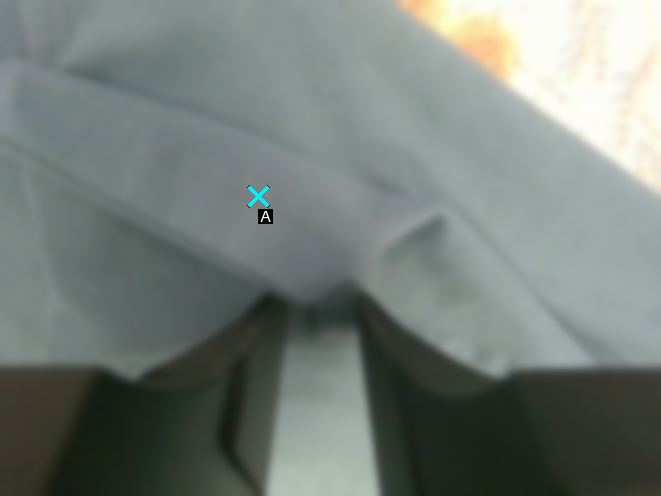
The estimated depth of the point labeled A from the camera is 13.3 cm.
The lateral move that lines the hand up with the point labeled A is 2.0 cm to the left.
